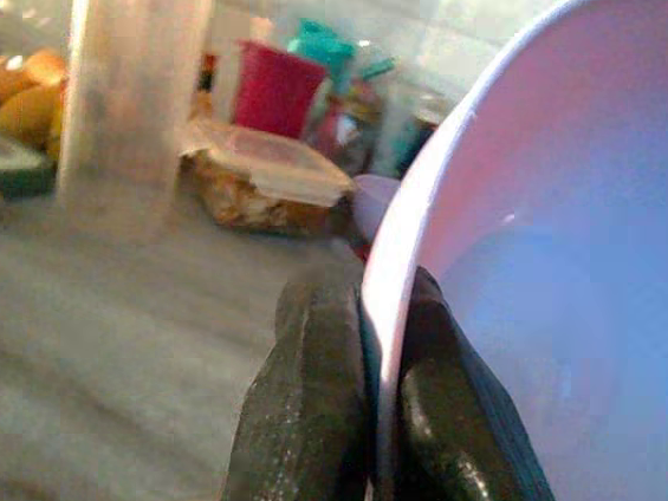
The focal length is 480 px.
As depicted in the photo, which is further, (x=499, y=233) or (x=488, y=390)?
(x=499, y=233)

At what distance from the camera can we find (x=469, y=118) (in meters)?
0.07

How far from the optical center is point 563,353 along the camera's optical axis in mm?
137

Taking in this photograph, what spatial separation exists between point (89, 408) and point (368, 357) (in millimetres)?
205

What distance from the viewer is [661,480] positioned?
14.2cm

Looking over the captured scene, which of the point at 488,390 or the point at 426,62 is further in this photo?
the point at 426,62

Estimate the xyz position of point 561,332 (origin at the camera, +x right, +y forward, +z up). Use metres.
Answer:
(0.064, 0.136, -0.023)

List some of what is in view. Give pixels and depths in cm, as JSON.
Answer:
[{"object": "lavender bowl", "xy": [563, 275], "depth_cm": 13.3}]

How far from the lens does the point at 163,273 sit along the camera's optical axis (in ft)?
1.18

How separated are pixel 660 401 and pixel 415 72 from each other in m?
0.63

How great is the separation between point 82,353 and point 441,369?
9.67 inches

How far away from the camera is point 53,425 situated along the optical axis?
0.21m

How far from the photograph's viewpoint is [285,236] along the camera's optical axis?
51.3cm

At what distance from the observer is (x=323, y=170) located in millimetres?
488

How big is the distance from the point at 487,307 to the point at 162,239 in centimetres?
33.5

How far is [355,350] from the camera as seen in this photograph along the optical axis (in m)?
0.07

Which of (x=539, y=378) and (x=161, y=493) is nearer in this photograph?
(x=539, y=378)

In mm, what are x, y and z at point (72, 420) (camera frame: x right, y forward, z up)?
(-118, 214, -77)
